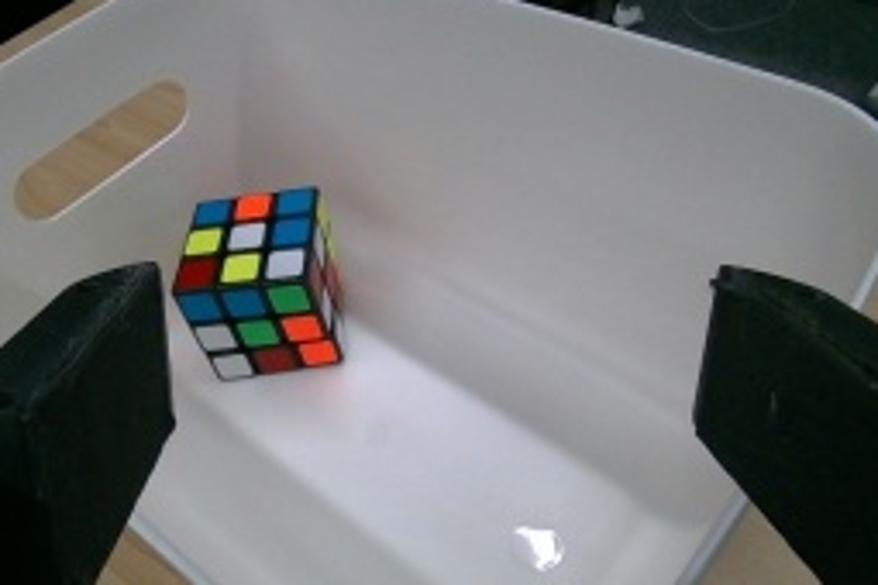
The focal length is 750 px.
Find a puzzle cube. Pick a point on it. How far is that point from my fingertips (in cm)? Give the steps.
Where the fingertips would meet: pixel (433, 328), depth ≈ 11.2 cm
Puzzle cube: pixel (256, 283), depth ≈ 29.1 cm
Ahead = object depth - fingertip depth = 29.1 - 11.2 = 17.9 cm
Right of the fingertips ≈ -5.4 cm
Down from the fingertips ≈ -0.7 cm
Straight-line distance = √(ahead² + right² + down²) = √(17.9² + (-5.4)² + (-0.7)²) = 18.7 cm
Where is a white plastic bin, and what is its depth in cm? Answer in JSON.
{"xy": [449, 507], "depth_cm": 28.3}
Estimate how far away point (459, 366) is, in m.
0.32
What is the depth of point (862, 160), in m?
0.19
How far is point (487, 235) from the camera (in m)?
0.32
